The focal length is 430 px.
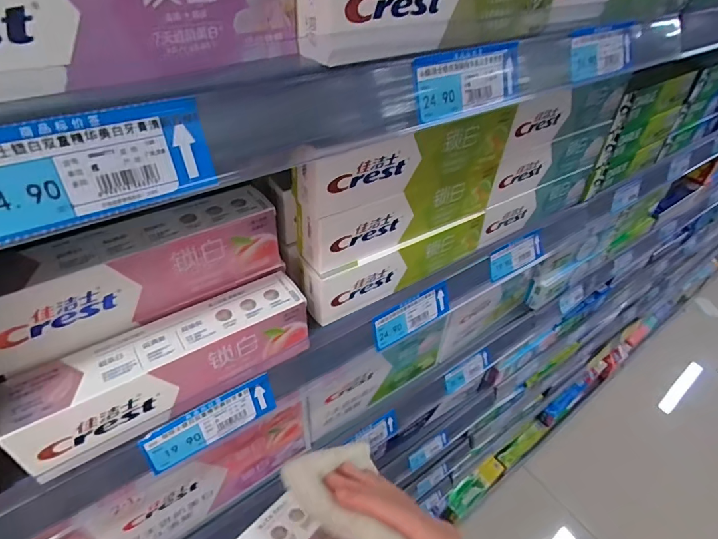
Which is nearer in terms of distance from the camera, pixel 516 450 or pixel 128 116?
pixel 128 116

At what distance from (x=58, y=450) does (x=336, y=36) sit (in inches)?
11.67

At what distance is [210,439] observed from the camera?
33.4 cm

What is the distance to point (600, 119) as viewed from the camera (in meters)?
0.482

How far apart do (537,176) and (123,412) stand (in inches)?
17.57

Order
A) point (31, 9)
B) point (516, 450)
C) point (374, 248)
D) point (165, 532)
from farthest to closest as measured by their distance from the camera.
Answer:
point (516, 450), point (165, 532), point (374, 248), point (31, 9)

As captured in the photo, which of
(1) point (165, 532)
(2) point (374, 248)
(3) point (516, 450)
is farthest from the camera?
(3) point (516, 450)

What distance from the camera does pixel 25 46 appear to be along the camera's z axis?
0.164 metres

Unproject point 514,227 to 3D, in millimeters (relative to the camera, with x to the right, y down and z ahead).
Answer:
(184, -50, 501)

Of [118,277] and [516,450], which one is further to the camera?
[516,450]

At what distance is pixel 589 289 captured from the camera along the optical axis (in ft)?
2.760

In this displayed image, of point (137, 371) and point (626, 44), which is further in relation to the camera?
point (626, 44)

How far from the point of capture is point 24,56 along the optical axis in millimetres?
165

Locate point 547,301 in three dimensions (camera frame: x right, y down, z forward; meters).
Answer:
(0.334, 0.056, 0.754)

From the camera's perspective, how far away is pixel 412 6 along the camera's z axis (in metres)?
0.236

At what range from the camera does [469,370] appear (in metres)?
0.666

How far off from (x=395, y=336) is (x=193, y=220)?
8.61 inches

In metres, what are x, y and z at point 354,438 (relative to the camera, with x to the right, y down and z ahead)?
(-0.006, 0.220, 0.555)

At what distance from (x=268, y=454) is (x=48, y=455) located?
0.240 m

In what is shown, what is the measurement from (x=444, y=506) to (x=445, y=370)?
752mm

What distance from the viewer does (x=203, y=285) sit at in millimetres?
325

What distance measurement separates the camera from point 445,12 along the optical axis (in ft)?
0.827

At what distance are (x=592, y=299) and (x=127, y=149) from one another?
1072 mm
